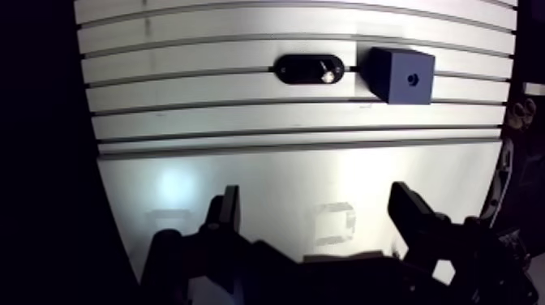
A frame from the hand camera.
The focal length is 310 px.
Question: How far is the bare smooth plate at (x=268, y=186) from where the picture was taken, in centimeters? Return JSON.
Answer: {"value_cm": 53}

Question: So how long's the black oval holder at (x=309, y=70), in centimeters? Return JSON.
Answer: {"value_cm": 11}

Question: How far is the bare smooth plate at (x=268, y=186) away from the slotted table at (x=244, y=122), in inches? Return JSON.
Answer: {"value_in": 5}

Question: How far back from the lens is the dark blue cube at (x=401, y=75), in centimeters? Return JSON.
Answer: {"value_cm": 39}

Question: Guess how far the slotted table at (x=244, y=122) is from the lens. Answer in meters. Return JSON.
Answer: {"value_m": 0.49}

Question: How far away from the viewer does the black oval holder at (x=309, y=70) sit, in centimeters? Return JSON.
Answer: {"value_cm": 44}

